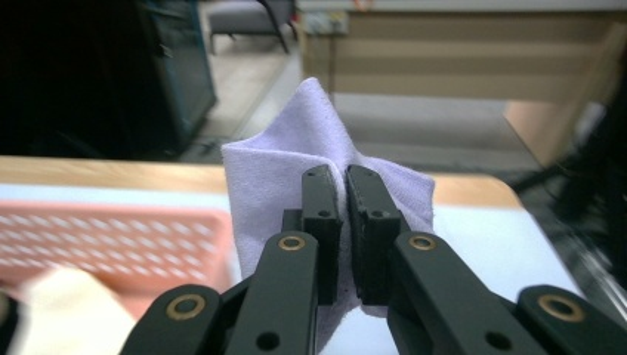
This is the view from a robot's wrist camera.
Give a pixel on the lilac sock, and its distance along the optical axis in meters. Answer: (281,178), 0.12 metres
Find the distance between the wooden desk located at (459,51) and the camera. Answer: 1.31 metres
